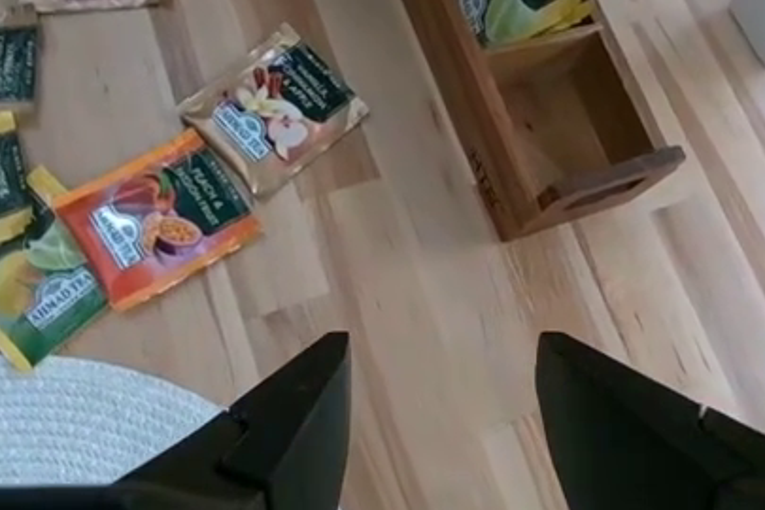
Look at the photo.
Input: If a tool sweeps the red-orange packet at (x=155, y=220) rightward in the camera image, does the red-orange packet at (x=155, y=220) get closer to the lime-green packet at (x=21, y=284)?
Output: no
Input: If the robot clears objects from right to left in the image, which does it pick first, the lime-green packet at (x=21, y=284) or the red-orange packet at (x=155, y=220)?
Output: the red-orange packet
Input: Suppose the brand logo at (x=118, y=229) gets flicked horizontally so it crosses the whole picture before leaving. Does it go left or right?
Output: right
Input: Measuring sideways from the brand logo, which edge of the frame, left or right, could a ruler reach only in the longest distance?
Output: right
